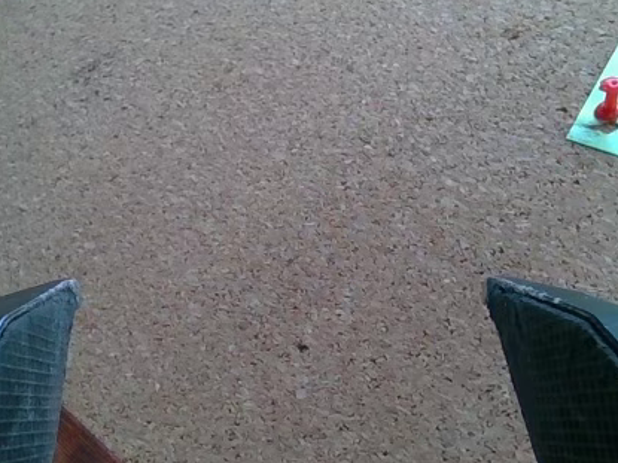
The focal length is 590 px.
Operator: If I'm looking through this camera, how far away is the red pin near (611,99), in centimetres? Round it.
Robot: Roughly 18 centimetres.
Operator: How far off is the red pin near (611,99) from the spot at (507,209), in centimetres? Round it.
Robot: Close to 4 centimetres.
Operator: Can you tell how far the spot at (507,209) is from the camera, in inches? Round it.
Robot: Approximately 7 inches.
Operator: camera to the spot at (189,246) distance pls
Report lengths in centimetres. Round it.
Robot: The depth is 19 centimetres.
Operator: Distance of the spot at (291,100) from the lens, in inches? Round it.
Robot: 8 inches, roughly.
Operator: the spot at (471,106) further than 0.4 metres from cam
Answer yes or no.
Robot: No
